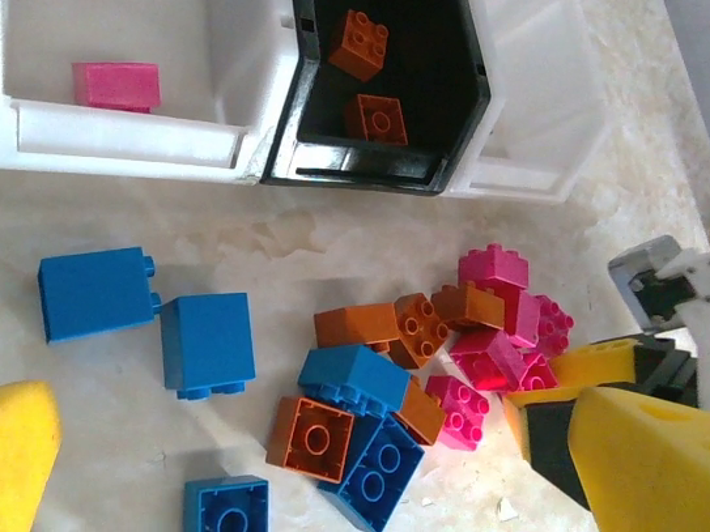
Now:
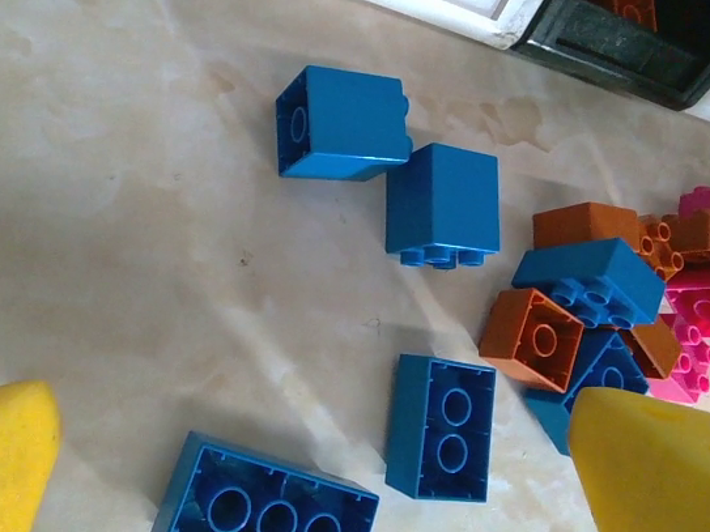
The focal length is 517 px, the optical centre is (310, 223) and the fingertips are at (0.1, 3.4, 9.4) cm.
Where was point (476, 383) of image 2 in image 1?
[253, 497]
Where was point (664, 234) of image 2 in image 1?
[428, 311]
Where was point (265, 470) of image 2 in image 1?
out of view
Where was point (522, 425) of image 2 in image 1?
[320, 511]
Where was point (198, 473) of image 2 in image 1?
out of view
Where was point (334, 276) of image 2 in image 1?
[112, 426]
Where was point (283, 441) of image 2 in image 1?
out of view
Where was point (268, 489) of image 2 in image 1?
out of view
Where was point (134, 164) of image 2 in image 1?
out of view
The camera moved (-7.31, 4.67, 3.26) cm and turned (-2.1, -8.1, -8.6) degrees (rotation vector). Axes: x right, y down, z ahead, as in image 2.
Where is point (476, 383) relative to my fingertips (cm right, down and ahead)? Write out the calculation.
Same point in image 1: (253, 497)
Lens distortion: small
With the camera's turn undone = (253, 497) rotated by (2.1, 8.1, 8.6) degrees = (289, 465)
Parallax in x = 289 - 476 = -187 px
Pixels from centre = 289 - 310 = -21 px
Depth = (focal length · move right - pixels from centre · move ahead) / parallax = (517 · (-7.31) - (-21) · 3.26) / (-187) = (-3779.27 - (-68.46)) / (-187) = -3710.81 / (-187) = 19.8 cm
Right of the camera = (x - centre x) · depth / focal length = (476 - 310) · 19.8 / 517 = 6.4 cm
Down from the camera = (y - centre y) · depth / focal length = (383 - 223) · 19.8 / 517 = 6.1 cm
From the fingertips = (right, down, depth) - fingertips = (6.4, 6.1, 19.8) - (0.1, 3.4, 9.4) = (6.3, 2.7, 10.4) cm
Is that point where the fingertips would close? no
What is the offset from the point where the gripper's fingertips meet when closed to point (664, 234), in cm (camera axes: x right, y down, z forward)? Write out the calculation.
Same point in image 1: (428, 311)
Lens distortion: small
With the camera's turn undone = (428, 311) rotated by (2.1, 8.1, 8.6) degrees = (493, 318)
Parallax in x = 493 - 664 = -171 px
Pixels from centre = 493 - 310 = 183 px
Depth = (focal length · move right - pixels from centre · move ahead) / parallax = (517 · (-7.31) - 183 · 3.26) / (-171) = (-3779.27 - 596.58) / (-171) = -4375.85 / (-171) = 25.6 cm
Right of the camera ≈ 17.8 cm
Down from the camera ≈ 0.5 cm
From the fingertips = (right, down, depth) - fingertips = (17.8, 0.5, 25.6) - (0.1, 3.4, 9.4) = (17.7, -2.9, 16.2) cm
Is that point where the fingertips would close? no
